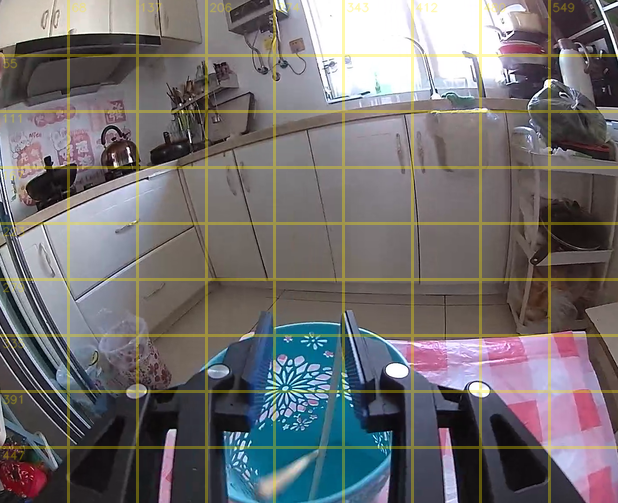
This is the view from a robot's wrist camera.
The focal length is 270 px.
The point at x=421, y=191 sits 0.889 metres from the camera.
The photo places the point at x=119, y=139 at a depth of 1.167 metres.
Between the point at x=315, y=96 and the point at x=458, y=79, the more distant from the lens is the point at x=315, y=96.
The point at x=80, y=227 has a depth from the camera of 0.796 metres.
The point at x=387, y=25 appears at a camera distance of 1.083 metres.
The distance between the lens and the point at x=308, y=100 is 1.398 metres.
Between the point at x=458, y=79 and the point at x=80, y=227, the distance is 1.900 metres.
